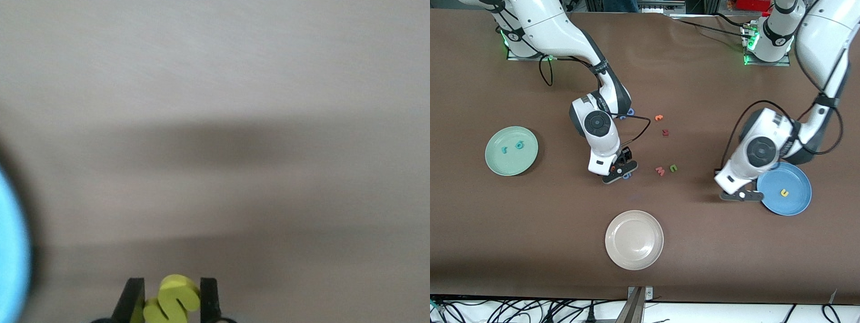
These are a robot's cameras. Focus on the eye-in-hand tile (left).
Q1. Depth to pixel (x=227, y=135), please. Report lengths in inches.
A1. Estimated at 8.5 inches.

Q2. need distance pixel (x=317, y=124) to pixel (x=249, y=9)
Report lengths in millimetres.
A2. About 78 millimetres, straight-line.

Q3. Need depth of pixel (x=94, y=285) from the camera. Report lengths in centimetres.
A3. Maybe 23.4 centimetres.

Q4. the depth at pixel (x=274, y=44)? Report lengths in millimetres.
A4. Looks like 206 millimetres.

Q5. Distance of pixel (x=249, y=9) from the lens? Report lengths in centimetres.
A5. Approximately 20.2 centimetres.

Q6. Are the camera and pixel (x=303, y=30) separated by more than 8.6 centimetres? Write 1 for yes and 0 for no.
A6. 1

